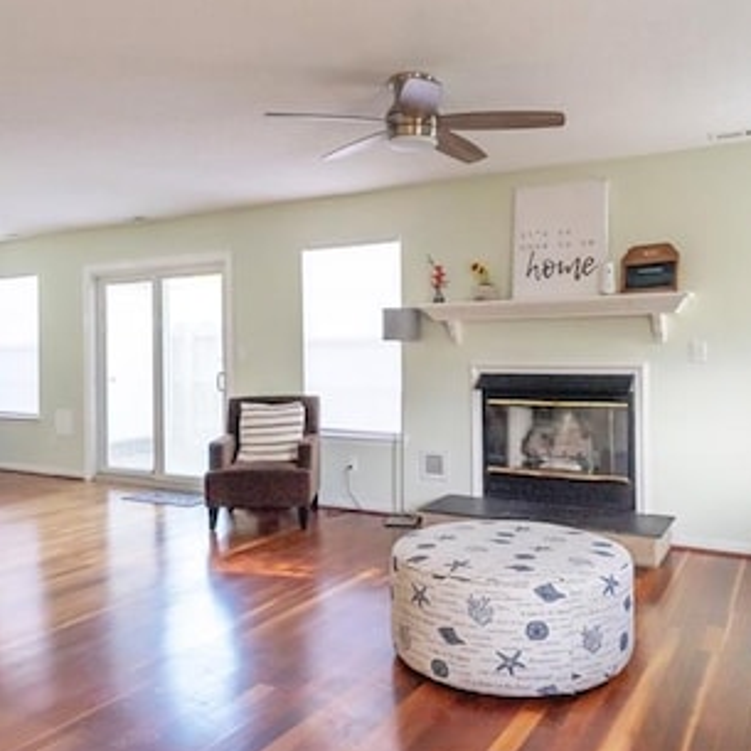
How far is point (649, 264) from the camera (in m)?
4.504
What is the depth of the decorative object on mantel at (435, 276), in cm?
523.0
